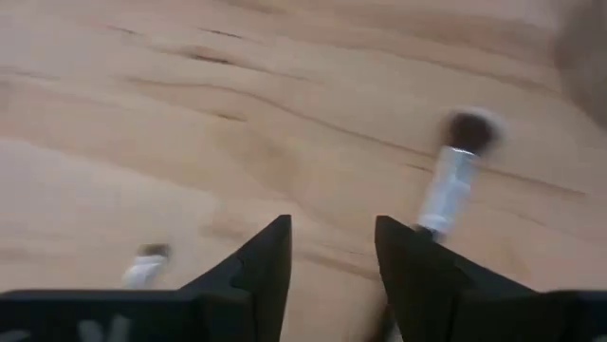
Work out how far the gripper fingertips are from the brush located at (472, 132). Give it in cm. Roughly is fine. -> About 12 cm from the brush located at (472, 132).
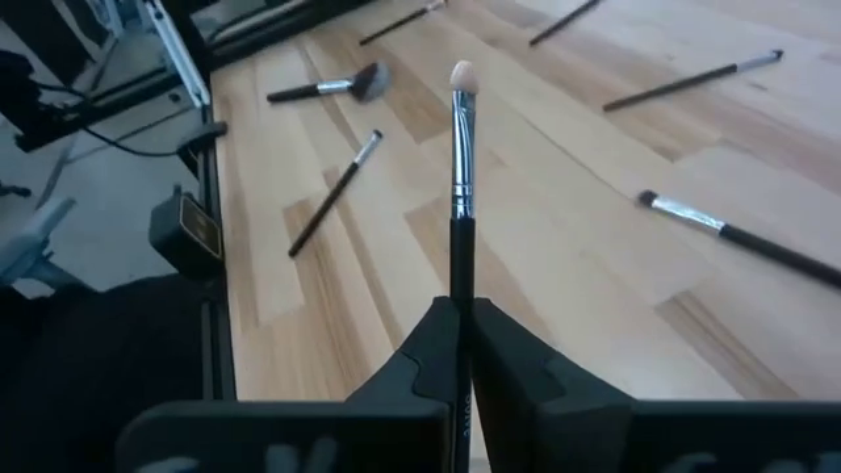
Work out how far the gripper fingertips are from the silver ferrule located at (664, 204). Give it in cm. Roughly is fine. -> About 22 cm from the silver ferrule located at (664, 204).
